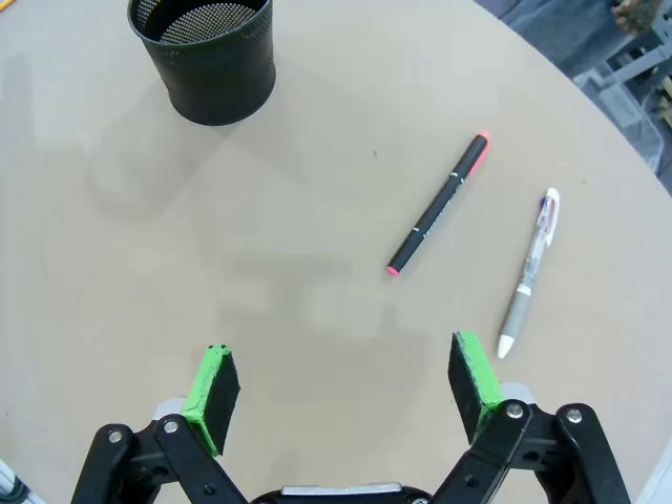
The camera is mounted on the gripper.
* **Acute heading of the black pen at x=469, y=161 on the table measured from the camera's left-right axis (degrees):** 53
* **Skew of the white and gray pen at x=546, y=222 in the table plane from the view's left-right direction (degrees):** 64
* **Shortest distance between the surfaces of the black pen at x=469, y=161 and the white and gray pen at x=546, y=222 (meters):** 0.065
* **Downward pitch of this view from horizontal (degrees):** 80
